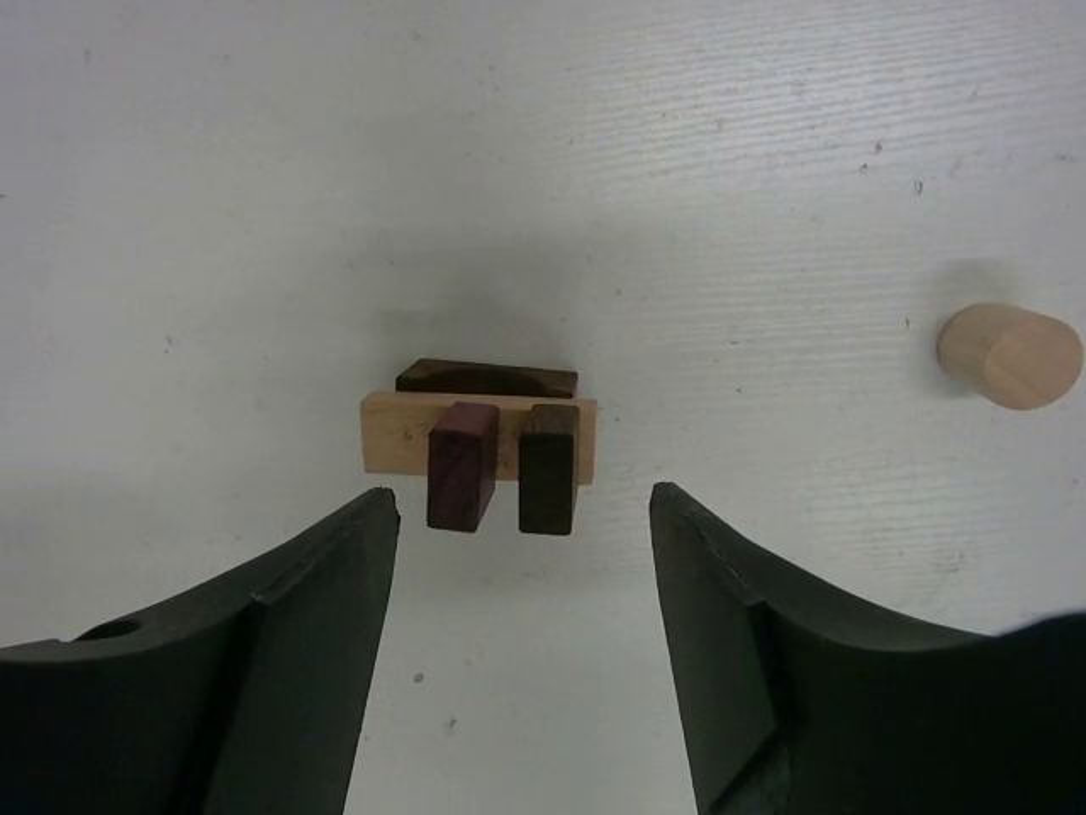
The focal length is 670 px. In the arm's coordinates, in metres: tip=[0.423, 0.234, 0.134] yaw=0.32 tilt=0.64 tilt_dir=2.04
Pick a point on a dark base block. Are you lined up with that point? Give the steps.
Dark base block: pixel (487, 374)
Where the gripper would land if lowered straight down: (541, 454)
Gap right in the image ≈ -0.027 m
Gap up in the image ≈ 0.011 m
Image right, in the arm's axes = (cos(yaw), sin(yaw)) = (cos(0.32), sin(0.32)) = (0.949, 0.315)
Image up, in the arm's axes = (-sin(yaw), cos(yaw)) = (-0.315, 0.949)
Move = gap right · image right + gap up · image up = -0.027 · (0.949, 0.315) + 0.011 · (-0.315, 0.949) = (-0.029, 0.002) m
Goal = tip + move = (0.423, 0.234) + (-0.029, 0.002) = (0.394, 0.236) m
Length of the move = √((-0.029)² + 0.002²) = 0.029 m
Lined up (within 0.02 m)? 0.029 ≥ 0.02, so no
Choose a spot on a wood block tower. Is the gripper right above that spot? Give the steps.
Wood block tower: pixel (399, 440)
Where the gripper would land if lowered straight down: (541, 454)
Gap right in the image ≈ -0.049 m
Gap up in the image ≈ -0.005 m, ignoring height (the point only appears above the landing spot because of the viewpoint)
Image right, in the arm's axes = (cos(yaw), sin(yaw)) = (cos(0.32), sin(0.32)) = (0.949, 0.315)
Image up, in the arm's axes = (-sin(yaw), cos(yaw)) = (-0.315, 0.949)
Move = gap right · image right + gap up · image up = -0.049 · (0.949, 0.315) + (-0.005) · (-0.315, 0.949) = (-0.045, -0.020) m
Goal = tip + move = (0.423, 0.234) + (-0.045, -0.020) = (0.378, 0.214) m
Length of the move = √((-0.045)² + (-0.020)²) = 0.049 m
Lined up (within 0.02 m)? 0.049 ≥ 0.02, so no
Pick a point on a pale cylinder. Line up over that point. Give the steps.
Pale cylinder: pixel (1008, 355)
Where the gripper would land if lowered straight down: (541, 454)
Gap right in the image ≈ 0.137 m
Gap up in the image ≈ 0.022 m
Image right, in the arm's axes = (cos(yaw), sin(yaw)) = (cos(0.32), sin(0.32)) = (0.949, 0.315)
Image up, in the arm's axes = (-sin(yaw), cos(yaw)) = (-0.315, 0.949)
Move = gap right · image right + gap up · image up = 0.137 · (0.949, 0.315) + 0.022 · (-0.315, 0.949) = (0.123, 0.064) m
Goal = tip + move = (0.423, 0.234) + (0.123, 0.064) = (0.546, 0.298) m
Length of the move = √(0.123² + 0.064²) = 0.139 m
Already lined up (within 0.02 m)? 0.139 ≥ 0.02, so no
